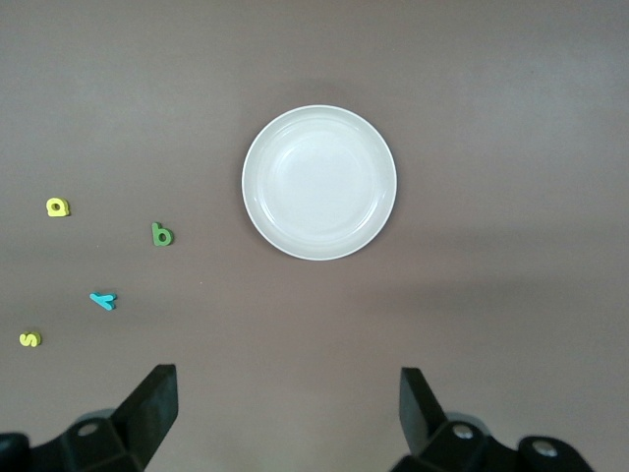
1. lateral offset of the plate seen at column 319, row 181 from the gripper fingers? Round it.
0.02 metres to the right
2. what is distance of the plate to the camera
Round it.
around 0.51 metres
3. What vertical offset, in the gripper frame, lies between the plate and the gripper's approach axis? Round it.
0.09 metres up
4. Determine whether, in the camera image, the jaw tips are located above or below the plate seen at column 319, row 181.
below
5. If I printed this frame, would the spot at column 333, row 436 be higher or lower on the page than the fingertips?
lower
